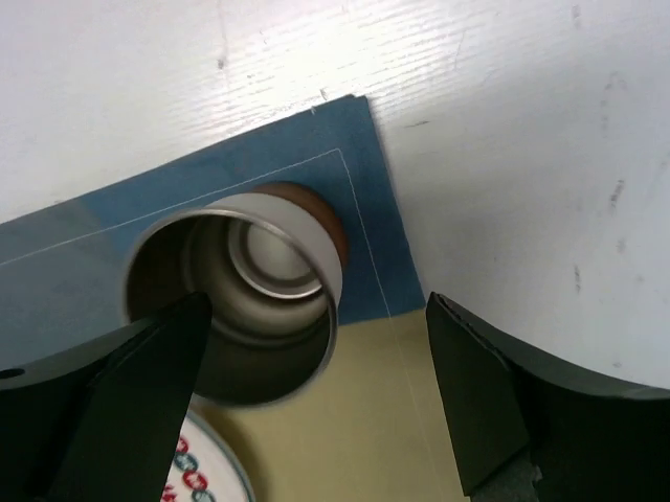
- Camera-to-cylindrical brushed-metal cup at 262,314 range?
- roughly 20.5 centimetres
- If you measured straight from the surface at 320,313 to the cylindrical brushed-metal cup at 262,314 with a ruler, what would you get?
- roughly 3.2 centimetres
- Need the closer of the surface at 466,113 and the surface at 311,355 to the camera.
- the surface at 311,355
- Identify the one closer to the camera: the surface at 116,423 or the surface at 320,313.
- the surface at 116,423
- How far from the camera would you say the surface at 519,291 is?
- roughly 20.9 centimetres
